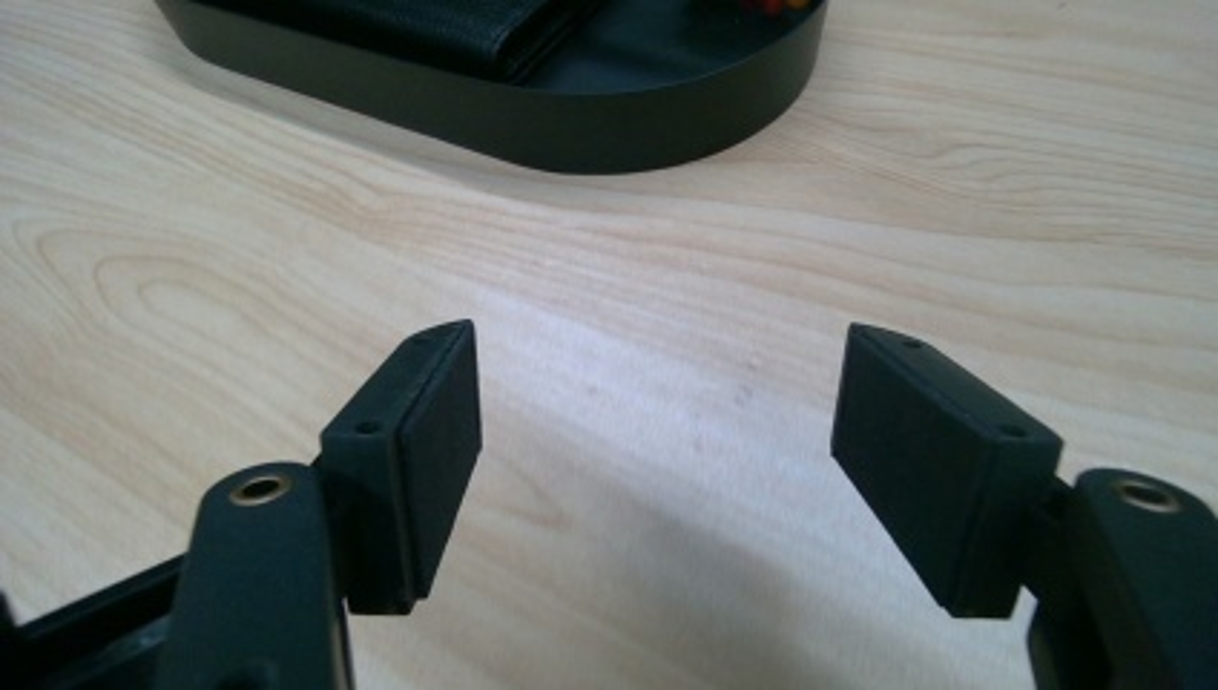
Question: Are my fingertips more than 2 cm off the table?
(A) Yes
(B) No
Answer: A

